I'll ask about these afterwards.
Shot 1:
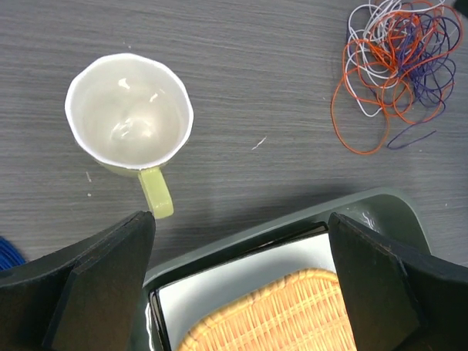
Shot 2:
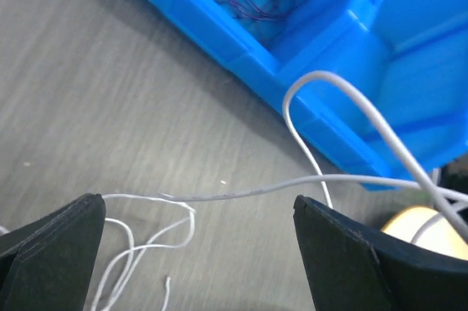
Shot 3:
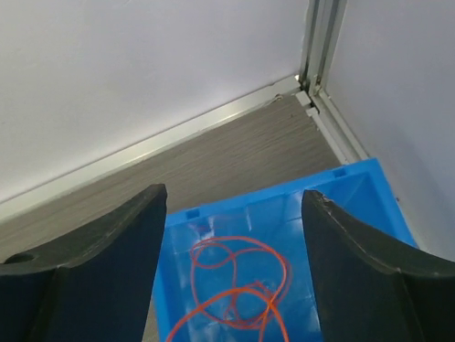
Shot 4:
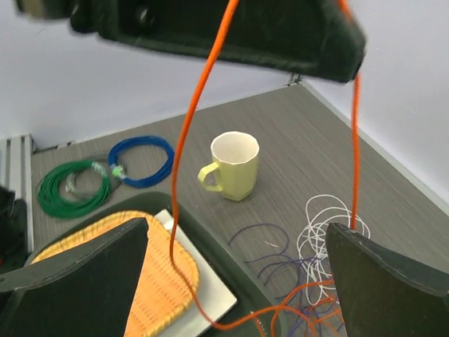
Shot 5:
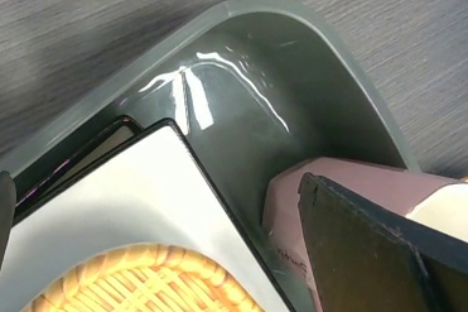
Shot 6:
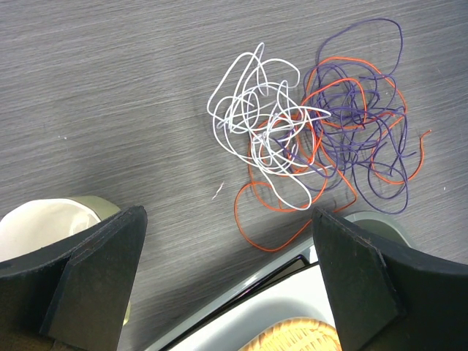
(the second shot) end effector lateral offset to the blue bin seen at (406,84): 9.2 inches right.
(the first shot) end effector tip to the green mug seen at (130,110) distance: 8.0 inches.
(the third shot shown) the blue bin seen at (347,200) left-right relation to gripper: Right.
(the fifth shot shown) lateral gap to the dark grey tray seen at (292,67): 2.9 inches right.
